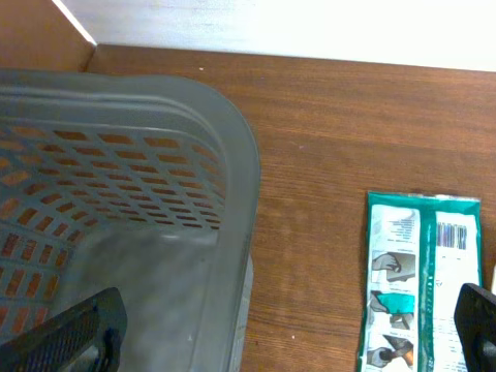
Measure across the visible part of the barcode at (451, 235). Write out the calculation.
Real size ~ 3.4 cm
Endpoints: (437, 234), (465, 237)
Size in pixels = sqrt((465 - 437)**2 + (237 - 234)**2) = 28 px
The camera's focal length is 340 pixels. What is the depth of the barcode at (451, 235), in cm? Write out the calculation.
Depth = focal length * real size / size in pixels = 340 * 3.4 / 28 = 41.3 cm
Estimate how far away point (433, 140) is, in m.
0.49
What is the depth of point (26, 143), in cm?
26.9
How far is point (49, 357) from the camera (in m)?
0.07
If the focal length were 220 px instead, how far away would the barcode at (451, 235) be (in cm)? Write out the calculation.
Depth = focal length * real size / size in pixels = 220 * 3.4 / 28 = 26.7 cm
